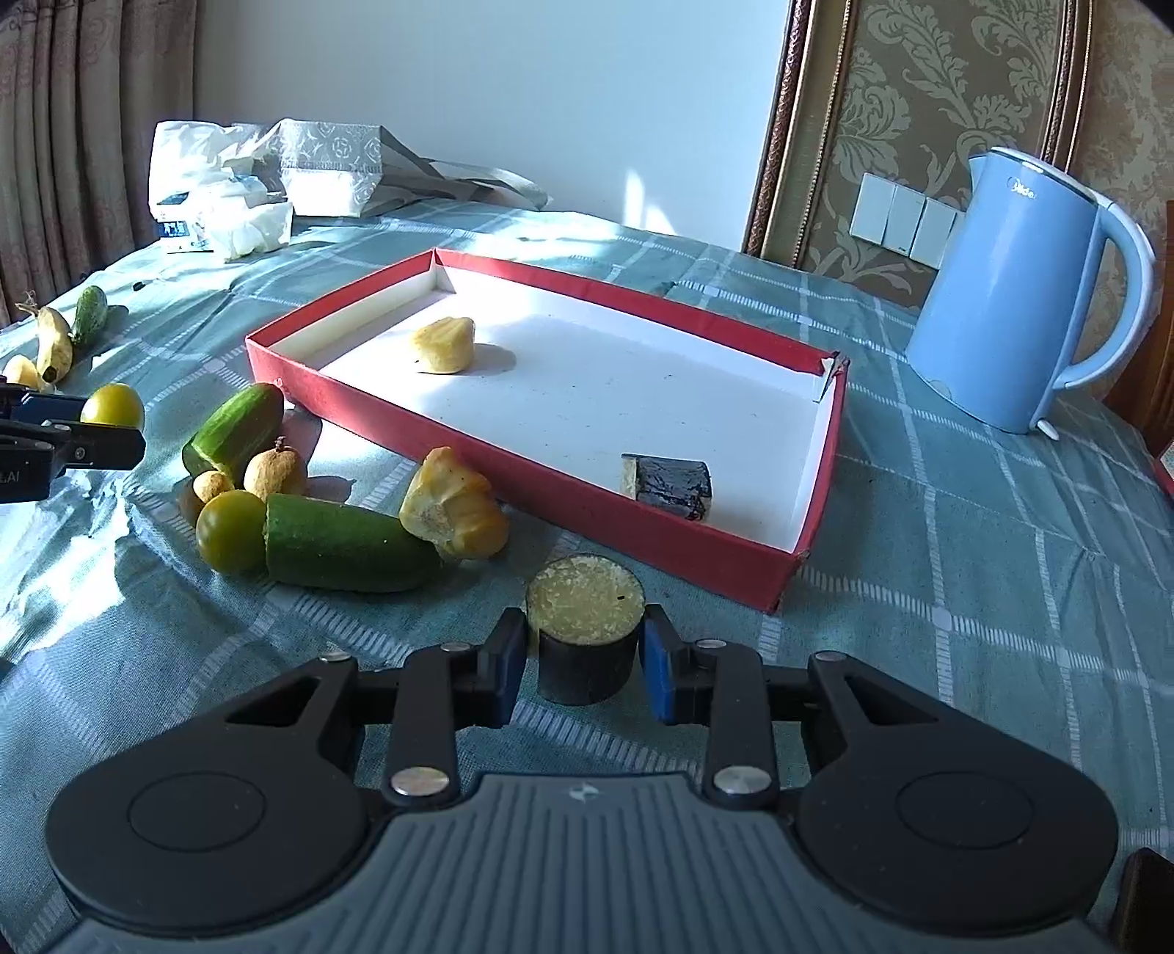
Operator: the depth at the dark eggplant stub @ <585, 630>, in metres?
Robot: 0.130 metres or so.
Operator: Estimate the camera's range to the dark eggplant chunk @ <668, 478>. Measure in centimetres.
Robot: Looks like 21.3 centimetres.
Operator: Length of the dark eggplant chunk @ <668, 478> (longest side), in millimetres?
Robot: I'd guess 36 millimetres.
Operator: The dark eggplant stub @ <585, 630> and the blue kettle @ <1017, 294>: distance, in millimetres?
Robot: I get 443 millimetres.
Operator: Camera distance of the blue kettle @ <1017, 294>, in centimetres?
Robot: Somewhere near 31.9 centimetres.
